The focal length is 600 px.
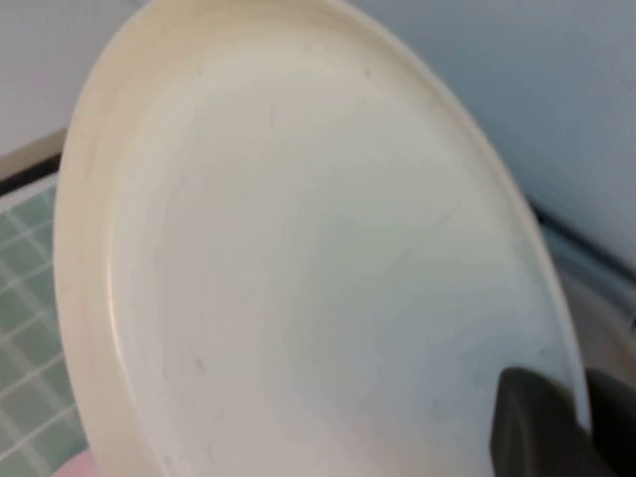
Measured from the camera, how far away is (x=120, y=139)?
0.183 meters

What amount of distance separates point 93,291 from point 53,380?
1.052 feet

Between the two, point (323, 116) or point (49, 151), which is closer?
point (323, 116)

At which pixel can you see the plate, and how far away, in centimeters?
(299,258), 16.0 centimeters

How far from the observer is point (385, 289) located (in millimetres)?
142

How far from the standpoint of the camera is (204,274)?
186mm

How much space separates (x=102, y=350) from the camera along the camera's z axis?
8.34 inches

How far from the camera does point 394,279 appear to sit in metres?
0.139

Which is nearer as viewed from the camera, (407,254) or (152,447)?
(407,254)

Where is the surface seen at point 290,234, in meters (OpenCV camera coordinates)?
(-0.005, -0.003, 0.160)

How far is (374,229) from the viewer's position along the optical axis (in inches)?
5.51

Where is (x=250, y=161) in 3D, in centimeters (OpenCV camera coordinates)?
(-1.6, -2.3, 16.1)

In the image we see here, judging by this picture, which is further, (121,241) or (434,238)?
(121,241)

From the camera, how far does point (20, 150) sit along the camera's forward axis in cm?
60.0

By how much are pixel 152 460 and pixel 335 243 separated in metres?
0.112

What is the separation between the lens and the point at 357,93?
0.434ft

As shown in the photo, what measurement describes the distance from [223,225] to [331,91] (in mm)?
57
